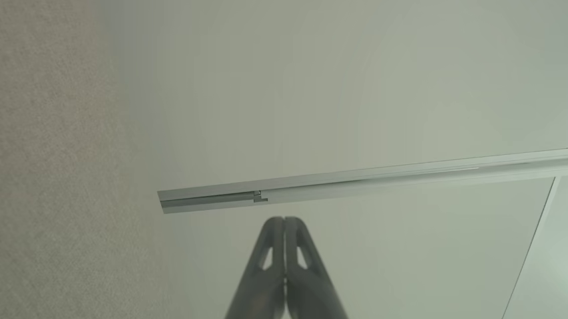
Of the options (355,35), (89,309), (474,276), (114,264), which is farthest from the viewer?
(474,276)

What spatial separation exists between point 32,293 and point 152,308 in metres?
0.181

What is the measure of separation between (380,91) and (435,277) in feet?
1.815

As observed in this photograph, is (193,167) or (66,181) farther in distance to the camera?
(193,167)

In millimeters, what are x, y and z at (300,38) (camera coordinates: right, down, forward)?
(33, -235, 665)

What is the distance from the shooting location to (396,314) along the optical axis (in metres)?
0.919

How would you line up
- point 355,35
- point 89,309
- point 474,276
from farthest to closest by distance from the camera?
1. point 474,276
2. point 355,35
3. point 89,309

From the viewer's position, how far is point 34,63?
226 mm

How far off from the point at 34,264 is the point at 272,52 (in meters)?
0.568

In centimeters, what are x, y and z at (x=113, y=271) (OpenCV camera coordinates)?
(-15.0, 9.8, 27.4)

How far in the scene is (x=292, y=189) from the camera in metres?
0.778

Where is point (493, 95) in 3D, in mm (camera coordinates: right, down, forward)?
(466, -143, 726)

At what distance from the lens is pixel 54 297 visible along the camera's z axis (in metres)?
0.197

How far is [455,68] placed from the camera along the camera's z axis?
0.700 m

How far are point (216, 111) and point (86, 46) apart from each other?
0.398 metres

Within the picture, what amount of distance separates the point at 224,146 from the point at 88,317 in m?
0.527

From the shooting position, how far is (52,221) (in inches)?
8.26

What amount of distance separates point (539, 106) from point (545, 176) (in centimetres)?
17.6

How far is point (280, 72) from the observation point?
685 mm

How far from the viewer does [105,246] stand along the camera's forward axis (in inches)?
10.60

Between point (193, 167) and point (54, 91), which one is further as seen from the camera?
point (193, 167)

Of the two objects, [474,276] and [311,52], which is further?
[474,276]

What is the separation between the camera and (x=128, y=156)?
35.3cm
